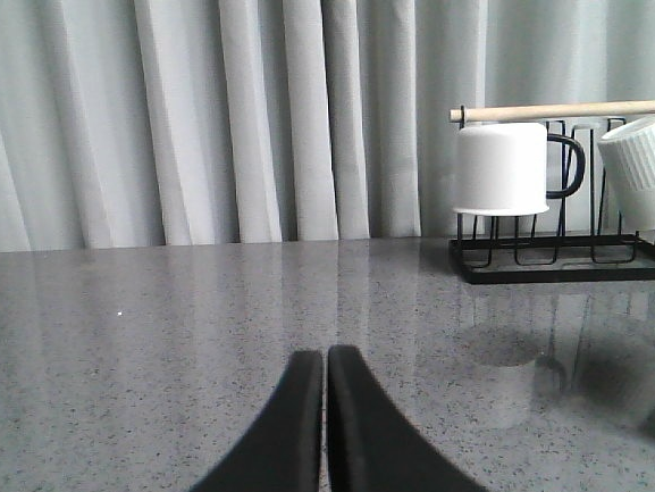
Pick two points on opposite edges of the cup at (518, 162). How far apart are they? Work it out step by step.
Physical span ≈ 8.9 cm
Opposite edges: (518, 123), (518, 215)
Span in the image = 215 − 123 = 92 px
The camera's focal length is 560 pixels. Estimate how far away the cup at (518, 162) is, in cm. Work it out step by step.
Distance = focal length × physical span / span in the image = 560 × 8.9 / 92 = 54.2 cm
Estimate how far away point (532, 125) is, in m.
0.546
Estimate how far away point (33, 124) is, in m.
0.766
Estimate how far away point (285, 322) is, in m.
0.519
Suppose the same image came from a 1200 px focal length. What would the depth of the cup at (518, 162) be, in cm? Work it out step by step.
Distance = focal length × physical span / span in the image = 1200 × 8.9 / 92 = 116.1 cm
